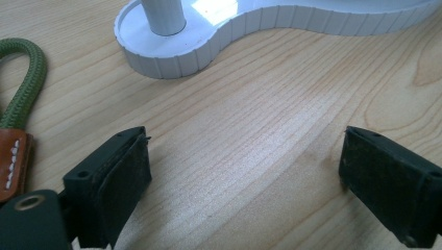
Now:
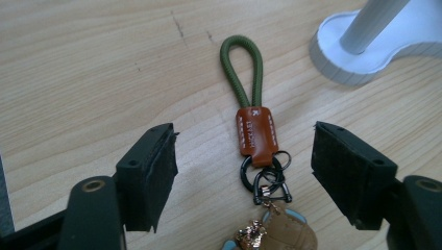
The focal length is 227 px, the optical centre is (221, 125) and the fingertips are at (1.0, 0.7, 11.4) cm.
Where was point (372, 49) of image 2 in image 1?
[193, 26]
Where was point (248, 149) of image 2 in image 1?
out of view
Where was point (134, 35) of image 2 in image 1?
out of view
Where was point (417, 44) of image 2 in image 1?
[256, 11]
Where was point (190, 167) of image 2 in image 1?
out of view
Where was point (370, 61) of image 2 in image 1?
[192, 39]
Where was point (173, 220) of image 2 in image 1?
out of view
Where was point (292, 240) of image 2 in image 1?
out of view
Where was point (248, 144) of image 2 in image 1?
out of view
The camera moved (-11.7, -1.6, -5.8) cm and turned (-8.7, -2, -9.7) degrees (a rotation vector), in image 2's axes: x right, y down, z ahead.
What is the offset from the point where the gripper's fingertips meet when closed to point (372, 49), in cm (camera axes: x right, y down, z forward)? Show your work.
In image 1: (193, 26)
Lens distortion: small
Corrected for the turn = (193, 26) rotated by (8.7, 2, 9.7) degrees = (220, -21)
Shift in x = 220 - 372 = -152 px
Pixels from centre = 220 - 221 = -1 px
Depth = (focal length * move right - pixels from centre * move ahead) / shift = (227 * (-11.7) - (-1) * (-5.8)) / (-152) = (-2655.9 - 5.8) / (-152) = -2661.7 / (-152) = 17.5 cm
Right of the camera: about 11.8 cm
Down from the camera: about -5.9 cm
Offset = (right, down, depth) - fingertips = (11.8, -5.9, 17.5) - (1.0, 0.7, 11.4) = (10.8, -6.6, 6.1) cm
Between the fingers? no
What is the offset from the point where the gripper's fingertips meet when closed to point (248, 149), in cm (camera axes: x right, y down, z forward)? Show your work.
In image 1: out of view, so can't triangulate
Estimated depth: about 14.9 cm
Right of the camera = (x - centre x) * depth / focal length = (248 - 221) * 14.9 / 227 = 1.8 cm
Down from the camera = (y - centre y) * depth / focal length = (149 - 125) * 14.9 / 227 = 1.6 cm
Offset = (right, down, depth) - fingertips = (1.8, 1.6, 14.9) - (1.0, 0.7, 11.4) = (0.8, 0.9, 3.5) cm
Between the fingers? no
